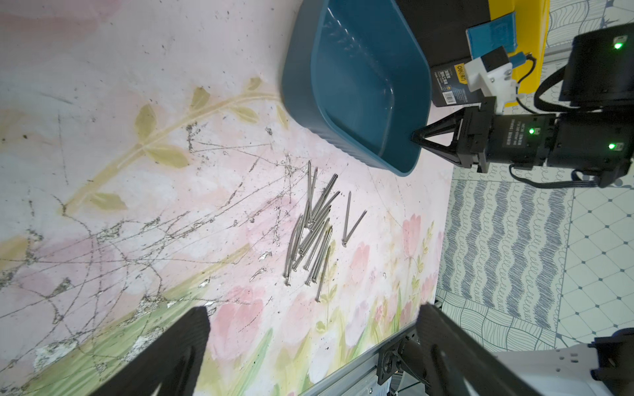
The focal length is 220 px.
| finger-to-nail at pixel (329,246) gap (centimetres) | 23.3 |
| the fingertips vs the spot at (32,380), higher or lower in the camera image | higher |
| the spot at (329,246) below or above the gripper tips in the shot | above |
